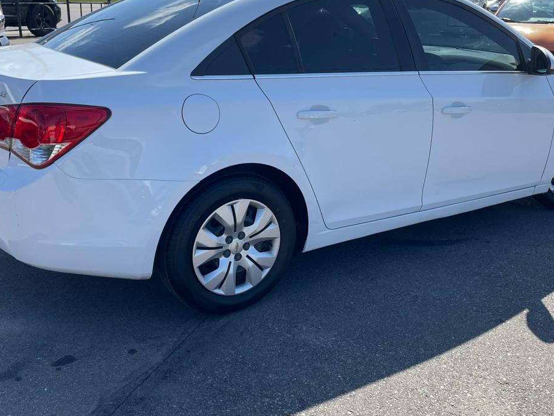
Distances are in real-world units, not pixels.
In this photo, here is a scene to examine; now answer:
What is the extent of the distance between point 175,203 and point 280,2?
4.06 ft

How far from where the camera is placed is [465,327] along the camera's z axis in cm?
332

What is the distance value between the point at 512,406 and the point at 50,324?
7.40 ft

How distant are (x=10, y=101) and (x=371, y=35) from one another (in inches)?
78.4

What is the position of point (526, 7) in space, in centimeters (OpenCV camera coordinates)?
(475, -382, 1181)

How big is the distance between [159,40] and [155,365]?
1583 mm

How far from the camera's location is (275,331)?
10.7 feet

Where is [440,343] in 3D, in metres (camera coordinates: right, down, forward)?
(0.83, 0.68, 3.17)

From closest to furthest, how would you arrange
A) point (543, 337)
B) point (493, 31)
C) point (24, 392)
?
point (24, 392) < point (543, 337) < point (493, 31)

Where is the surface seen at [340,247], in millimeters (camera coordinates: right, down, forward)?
(439, 274, 4331)

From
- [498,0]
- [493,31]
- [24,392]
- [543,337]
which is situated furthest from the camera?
[498,0]

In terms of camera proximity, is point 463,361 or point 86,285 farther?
point 86,285

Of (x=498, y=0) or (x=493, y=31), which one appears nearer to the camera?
(x=493, y=31)

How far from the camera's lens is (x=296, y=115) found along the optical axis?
3245mm

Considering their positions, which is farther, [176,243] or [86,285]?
[86,285]

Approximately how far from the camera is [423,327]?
130 inches

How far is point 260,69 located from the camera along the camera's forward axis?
3.22m

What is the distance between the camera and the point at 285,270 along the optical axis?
353 centimetres

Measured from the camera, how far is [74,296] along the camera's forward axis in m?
3.55

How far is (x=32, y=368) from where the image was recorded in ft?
9.44

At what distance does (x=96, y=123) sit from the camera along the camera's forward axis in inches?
110

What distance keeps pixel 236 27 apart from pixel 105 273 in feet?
4.50

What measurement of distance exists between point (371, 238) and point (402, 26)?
1506mm
